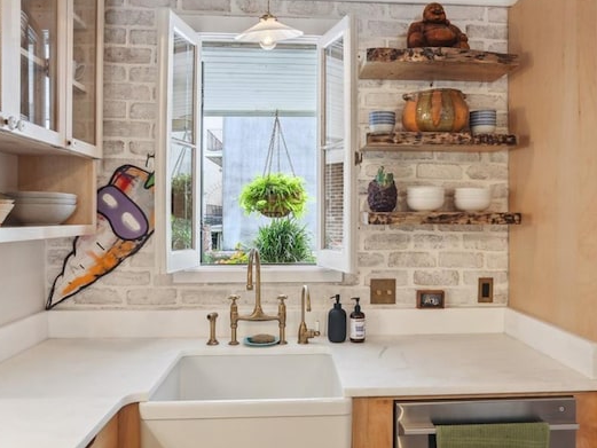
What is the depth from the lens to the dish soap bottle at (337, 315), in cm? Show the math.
Edges: (337, 294), (337, 343)
True size across the view ~ 20.6 cm
Size in pixels = 343 - 294 = 49 px
Focal length ~ 480 px
Depth = focal length * true size / size in pixels = 480 * 20.6 / 49 = 201.8 cm
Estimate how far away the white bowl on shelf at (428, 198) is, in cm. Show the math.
Edges: (406, 198), (444, 198)
True size across the view ~ 16.4 cm
Size in pixels = 444 - 406 = 38 px
Depth = focal length * true size / size in pixels = 480 * 16.4 / 38 = 207.2 cm
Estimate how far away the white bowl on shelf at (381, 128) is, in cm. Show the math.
Edges: (369, 129), (394, 128)
True size across the view ~ 10.4 cm
Size in pixels = sqrt((394 - 369)**2 + (129 - 128)**2) = 25 px
Depth = focal length * true size / size in pixels = 480 * 10.4 / 25 = 199.7 cm
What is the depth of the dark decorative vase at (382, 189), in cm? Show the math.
Edges: (382, 166), (382, 212)
True size across the view ~ 19.7 cm
Size in pixels = 212 - 166 = 46 px
Depth = focal length * true size / size in pixels = 480 * 19.7 / 46 = 205.6 cm
